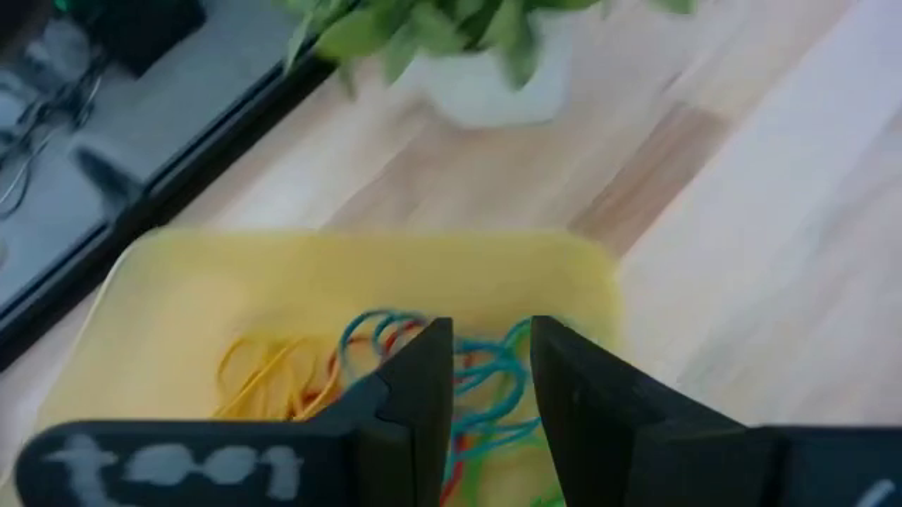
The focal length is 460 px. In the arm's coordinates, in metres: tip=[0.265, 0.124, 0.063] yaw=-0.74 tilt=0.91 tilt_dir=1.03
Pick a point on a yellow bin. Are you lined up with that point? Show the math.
Yellow bin: at (212, 288)
Where the gripper would land if lowered straight down: (530, 406)
Error right in the picture: about -0.138 m
Error up in the picture: about 0.056 m
Picture right, in the arm's axes = (cos(yaw), sin(yaw)) = (cos(-0.74), sin(-0.74)) = (0.738, -0.674)
Picture up, in the arm's axes = (-sin(yaw), cos(yaw)) = (0.674, 0.738)
Move = error right * picture right + error up * picture up = -0.138 * (0.738, -0.674) + 0.056 * (0.674, 0.738) = (-0.064, 0.134) m
New position = tip + move = (0.265, 0.124) + (-0.064, 0.134) = (0.201, 0.258) m
Length of the move = sqrt((-0.064)^2 + 0.134^2) = 0.148 m
Lined up (within 0.02 m)? 0.148 >= 0.02, so no
